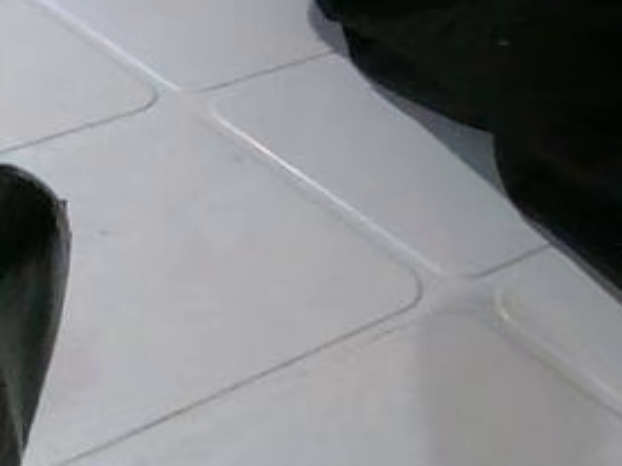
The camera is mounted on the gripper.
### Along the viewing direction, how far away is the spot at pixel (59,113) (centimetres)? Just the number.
27.1

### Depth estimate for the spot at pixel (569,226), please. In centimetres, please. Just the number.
22.2

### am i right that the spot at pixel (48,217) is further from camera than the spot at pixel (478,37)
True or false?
False.

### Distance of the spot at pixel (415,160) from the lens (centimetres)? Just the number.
24.5

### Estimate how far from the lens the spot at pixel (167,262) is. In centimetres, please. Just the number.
22.2

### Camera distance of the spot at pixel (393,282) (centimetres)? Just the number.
22.3

